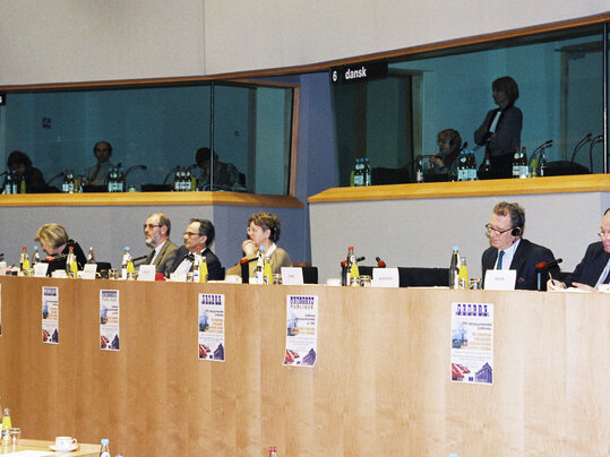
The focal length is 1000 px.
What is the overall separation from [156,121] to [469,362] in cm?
554

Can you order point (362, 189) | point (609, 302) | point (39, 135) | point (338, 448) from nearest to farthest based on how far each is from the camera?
1. point (609, 302)
2. point (338, 448)
3. point (362, 189)
4. point (39, 135)

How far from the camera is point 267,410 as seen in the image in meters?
5.36

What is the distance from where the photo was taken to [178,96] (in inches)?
370

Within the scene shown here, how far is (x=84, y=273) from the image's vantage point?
6620mm

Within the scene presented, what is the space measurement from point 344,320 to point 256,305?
582 millimetres

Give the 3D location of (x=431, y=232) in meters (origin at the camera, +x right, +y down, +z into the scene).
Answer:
(0.97, 0.03, 7.71)

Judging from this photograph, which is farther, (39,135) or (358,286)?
(39,135)

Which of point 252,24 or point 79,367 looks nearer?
point 79,367

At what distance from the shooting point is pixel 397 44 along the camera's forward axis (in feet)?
25.7

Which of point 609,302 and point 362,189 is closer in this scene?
point 609,302

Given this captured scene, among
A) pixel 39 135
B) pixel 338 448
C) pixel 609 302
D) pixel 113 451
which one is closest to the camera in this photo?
pixel 609 302

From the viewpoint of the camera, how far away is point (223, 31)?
8.92m

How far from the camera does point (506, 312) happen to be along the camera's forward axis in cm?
450

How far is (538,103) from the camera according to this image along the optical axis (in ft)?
23.7

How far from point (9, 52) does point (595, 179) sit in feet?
19.6

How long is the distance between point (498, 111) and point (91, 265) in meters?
3.18

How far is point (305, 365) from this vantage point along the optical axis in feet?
17.1

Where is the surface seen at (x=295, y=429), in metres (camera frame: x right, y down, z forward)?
(-0.05, 1.05, 5.24)

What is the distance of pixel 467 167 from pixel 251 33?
7.92 ft

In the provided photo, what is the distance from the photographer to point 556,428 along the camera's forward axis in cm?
435

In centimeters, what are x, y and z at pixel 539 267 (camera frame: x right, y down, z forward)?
(109, 18, 470)

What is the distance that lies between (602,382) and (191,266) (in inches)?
124
